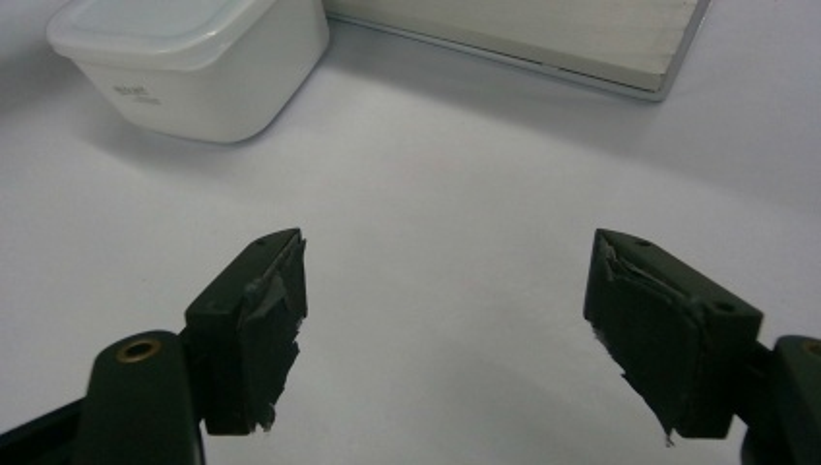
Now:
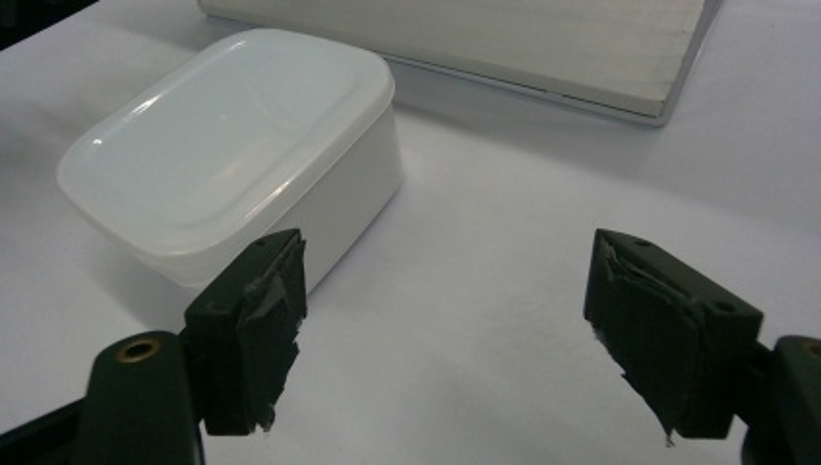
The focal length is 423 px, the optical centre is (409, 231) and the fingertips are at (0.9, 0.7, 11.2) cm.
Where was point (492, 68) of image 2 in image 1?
[486, 39]
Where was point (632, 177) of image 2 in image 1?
[627, 154]
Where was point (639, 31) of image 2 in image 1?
[640, 3]
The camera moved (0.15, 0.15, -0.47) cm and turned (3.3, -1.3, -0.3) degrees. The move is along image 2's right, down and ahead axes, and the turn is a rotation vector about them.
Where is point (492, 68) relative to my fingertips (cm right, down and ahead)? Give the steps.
In image 1: (486, 39)
Lens distortion: small
Corrected for the turn = (486, 39) rotated by (-3.3, 1.3, 0.3) degrees = (495, 67)
Parallax in x = 495 - 492 = 3 px, too small to triangulate
Depth by eye ≈ 25.2 cm
Right of the camera = (x - centre x) * depth / focal length = (492 - 409) * 25.2 / 423 = 4.9 cm
Down from the camera = (y - centre y) * depth / focal length = (68 - 231) * 25.2 / 423 = -9.7 cm
From the fingertips = (right, down, depth) - fingertips = (4.9, -9.7, 25.2) - (0.9, 0.7, 11.2) = (4.0, -10.4, 14.0) cm
Would closing now pinch that exact spot? no
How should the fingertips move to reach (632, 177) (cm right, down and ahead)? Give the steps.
In image 1: (627, 154)
Lens distortion: small
Corrected for the turn = (627, 154) rotated by (-3.3, 1.3, 0.3) degrees = (638, 179)
Parallax in x = 638 - 632 = 6 px, too small to triangulate
Depth by eye ≈ 20.6 cm
Right of the camera = (x - centre x) * depth / focal length = (632 - 409) * 20.6 / 423 = 10.9 cm
Down from the camera = (y - centre y) * depth / focal length = (177 - 231) * 20.6 / 423 = -2.6 cm
From the fingertips = (right, down, depth) - fingertips = (10.9, -2.6, 20.6) - (0.9, 0.7, 11.2) = (10.0, -3.3, 9.4) cm
Would closing now pinch that exact spot? no
